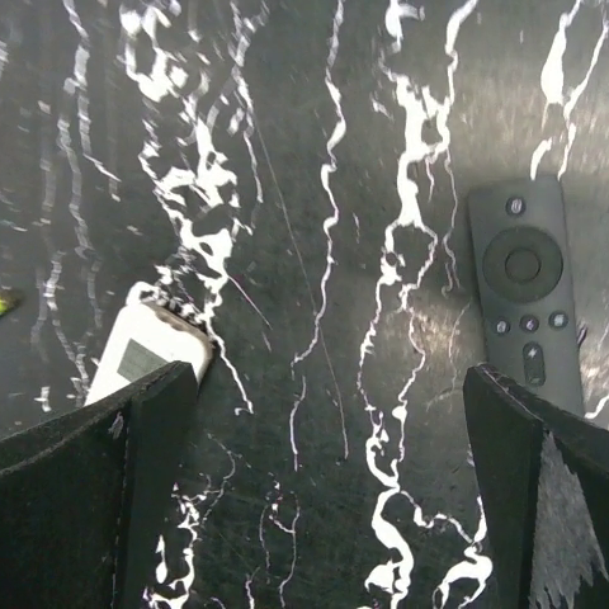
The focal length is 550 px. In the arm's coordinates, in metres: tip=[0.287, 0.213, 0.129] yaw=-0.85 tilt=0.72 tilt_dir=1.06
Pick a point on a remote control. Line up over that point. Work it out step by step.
Remote control: at (517, 208)
Spot straight below the gripper: (404, 299)
Gap right in the picture ~ 0.049 m
Gap up in the picture ~ 0.042 m
Picture right, in the arm's axes = (cos(yaw), sin(yaw)) = (cos(-0.85), sin(-0.85)) = (0.660, -0.751)
Picture up, in the arm's axes = (-sin(yaw), cos(yaw)) = (0.751, 0.660)
Move = gap right * picture right + gap up * picture up = 0.049 * (0.660, -0.751) + 0.042 * (0.751, 0.660) = (0.064, -0.009) m
Target = tip + move = (0.287, 0.213) + (0.064, -0.009) = (0.351, 0.204) m
Length of the move = sqrt(0.064**2 + (-0.009)**2) = 0.065 m
Lined up already (within 0.02 m)? 0.065 >= 0.02, so no
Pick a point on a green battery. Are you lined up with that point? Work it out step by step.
Green battery: at (0, 301)
Spot straight below the gripper: (404, 299)
Gap right in the picture ~ -0.228 m
Gap up in the picture ~ -0.009 m
Picture right, in the arm's axes = (cos(yaw), sin(yaw)) = (cos(-0.85), sin(-0.85)) = (0.660, -0.751)
Picture up, in the arm's axes = (-sin(yaw), cos(yaw)) = (0.751, 0.660)
Move = gap right * picture right + gap up * picture up = -0.228 * (0.660, -0.751) + (-0.009) * (0.751, 0.660) = (-0.157, 0.165) m
Target = tip + move = (0.287, 0.213) + (-0.157, 0.165) = (0.130, 0.378) m
Length of the move = sqrt((-0.157)**2 + 0.165**2) = 0.228 m
Lined up (within 0.02 m)? 0.228 >= 0.02, so no
